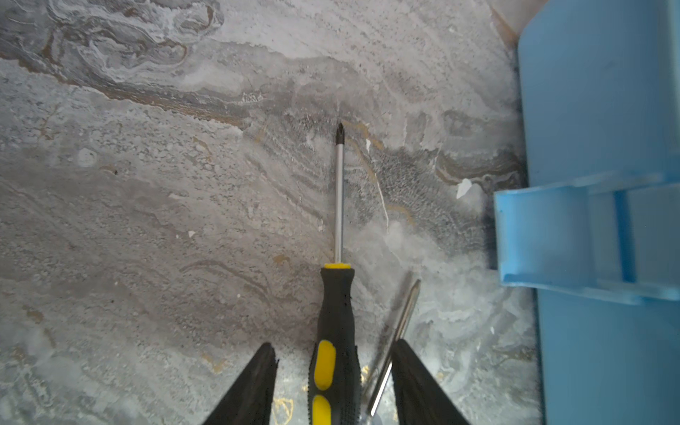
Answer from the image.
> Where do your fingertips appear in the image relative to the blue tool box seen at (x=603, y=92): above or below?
Below.
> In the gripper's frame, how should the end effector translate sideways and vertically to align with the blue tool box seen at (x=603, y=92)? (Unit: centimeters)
Right by 11.2 centimeters / up by 8.7 centimeters.
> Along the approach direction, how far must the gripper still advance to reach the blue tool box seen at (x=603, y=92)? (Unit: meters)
0.046 meters.
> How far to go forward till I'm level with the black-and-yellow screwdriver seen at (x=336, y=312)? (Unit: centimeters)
2.4 centimeters.
